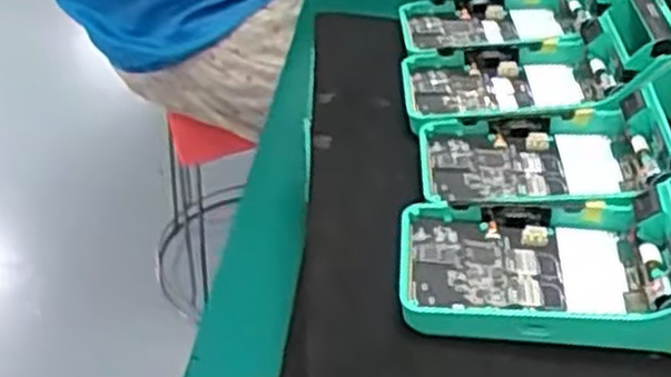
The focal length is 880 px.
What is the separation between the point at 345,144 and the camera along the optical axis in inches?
21.24

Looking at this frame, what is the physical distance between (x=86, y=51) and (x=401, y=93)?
219.5 cm

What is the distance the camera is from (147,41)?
1087 millimetres

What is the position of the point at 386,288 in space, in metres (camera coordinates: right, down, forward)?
(0.026, 0.050, 0.438)

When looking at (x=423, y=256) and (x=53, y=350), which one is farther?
(x=53, y=350)

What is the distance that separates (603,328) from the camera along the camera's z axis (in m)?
0.411

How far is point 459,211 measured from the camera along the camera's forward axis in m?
0.466

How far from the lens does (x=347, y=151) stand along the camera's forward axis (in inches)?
20.85

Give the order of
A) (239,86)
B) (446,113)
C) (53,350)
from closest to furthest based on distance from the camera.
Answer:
(446,113) < (239,86) < (53,350)

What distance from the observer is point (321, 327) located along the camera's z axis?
0.426 metres

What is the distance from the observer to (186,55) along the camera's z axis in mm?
1127

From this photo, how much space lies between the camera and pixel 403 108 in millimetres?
557

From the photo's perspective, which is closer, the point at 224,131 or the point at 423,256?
the point at 423,256

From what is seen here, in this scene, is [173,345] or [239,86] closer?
[239,86]

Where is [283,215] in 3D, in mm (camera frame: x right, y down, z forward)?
(-34, 18, 584)

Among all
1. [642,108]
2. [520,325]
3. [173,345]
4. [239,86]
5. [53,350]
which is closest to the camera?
[520,325]

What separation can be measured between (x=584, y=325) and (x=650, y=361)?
4.1 centimetres

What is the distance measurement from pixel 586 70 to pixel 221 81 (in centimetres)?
61.8

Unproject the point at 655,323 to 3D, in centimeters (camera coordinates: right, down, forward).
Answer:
(15.0, 6.3, 40.5)

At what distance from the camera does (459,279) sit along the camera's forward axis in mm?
437

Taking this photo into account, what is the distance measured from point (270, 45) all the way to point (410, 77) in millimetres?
553

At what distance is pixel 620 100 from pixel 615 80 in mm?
21

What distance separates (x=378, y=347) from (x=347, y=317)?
0.023 meters
